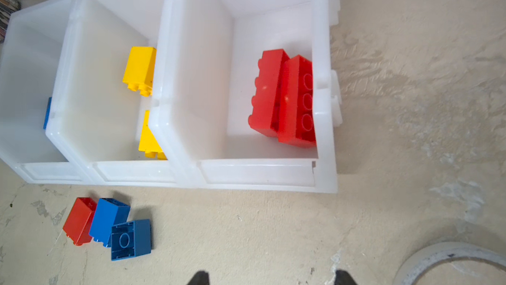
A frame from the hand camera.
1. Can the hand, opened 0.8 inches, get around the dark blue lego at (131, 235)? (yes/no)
No
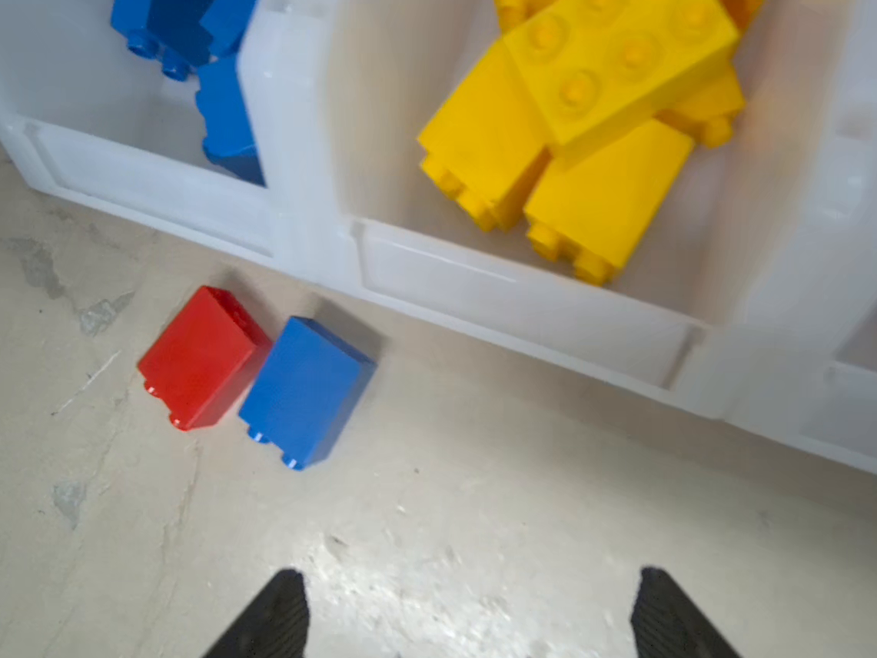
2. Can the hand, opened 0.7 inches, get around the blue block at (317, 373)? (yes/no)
No
